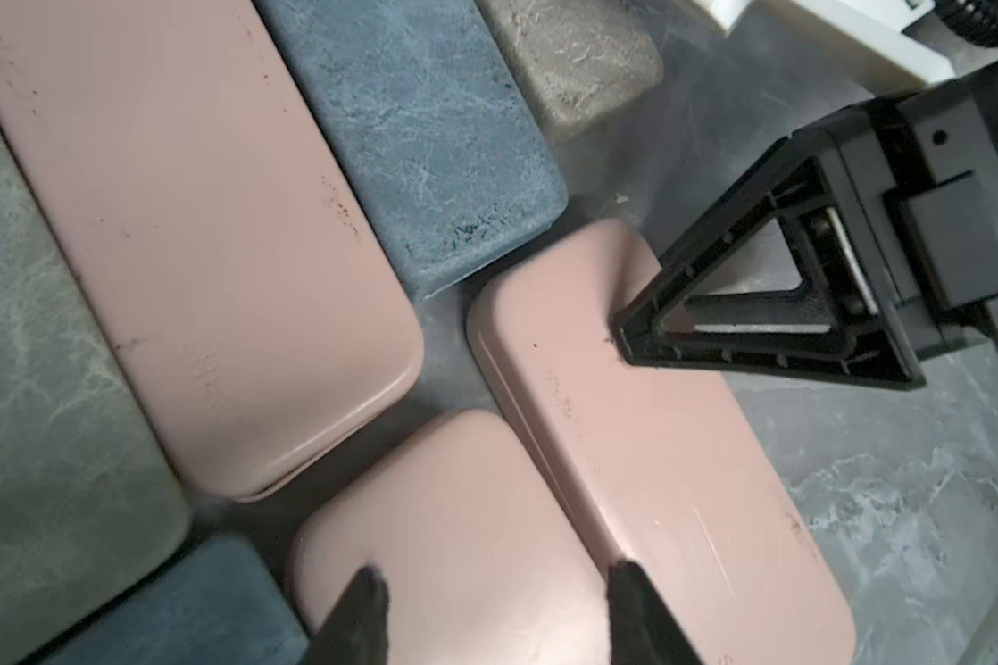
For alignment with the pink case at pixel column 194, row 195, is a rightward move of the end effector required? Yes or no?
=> No
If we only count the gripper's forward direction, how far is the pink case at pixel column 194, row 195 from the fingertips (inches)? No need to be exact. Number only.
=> 3
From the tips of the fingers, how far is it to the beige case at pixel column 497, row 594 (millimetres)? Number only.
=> 69
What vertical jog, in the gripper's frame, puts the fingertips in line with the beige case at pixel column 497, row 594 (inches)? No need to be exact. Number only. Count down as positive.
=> 2
